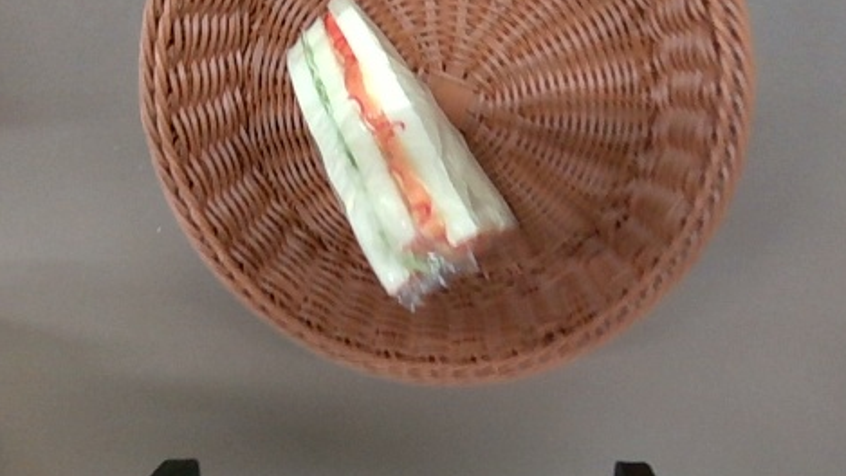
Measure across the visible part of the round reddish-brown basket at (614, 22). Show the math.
Actual size: about 28.8 cm
Edge pixels: (141, 93), (751, 93)
Size in the image = 751 - 141 = 610 px
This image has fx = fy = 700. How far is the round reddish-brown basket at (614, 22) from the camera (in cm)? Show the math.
Distance from the camera = focal length * actual size / size in the image = 700 * 28.8 / 610 = 33.0 cm
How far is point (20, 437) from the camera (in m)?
0.48
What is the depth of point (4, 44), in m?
0.38
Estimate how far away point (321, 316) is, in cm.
38.6
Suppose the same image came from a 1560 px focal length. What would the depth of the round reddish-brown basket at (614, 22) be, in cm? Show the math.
Distance from the camera = focal length * actual size / size in the image = 1560 * 28.8 / 610 = 73.7 cm
